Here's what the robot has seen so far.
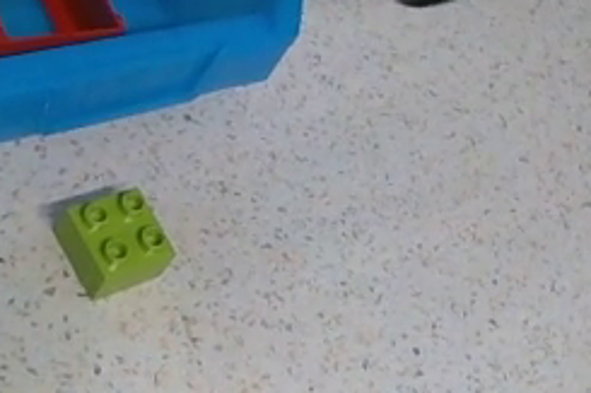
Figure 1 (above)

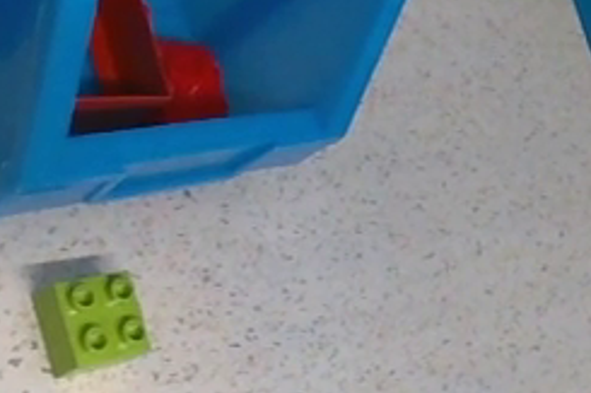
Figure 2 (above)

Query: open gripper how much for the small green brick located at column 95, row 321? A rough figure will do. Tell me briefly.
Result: 4 centimeters wide.
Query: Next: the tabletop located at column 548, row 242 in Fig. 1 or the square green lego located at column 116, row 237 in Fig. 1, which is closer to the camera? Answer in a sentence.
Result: The square green lego is nearer.
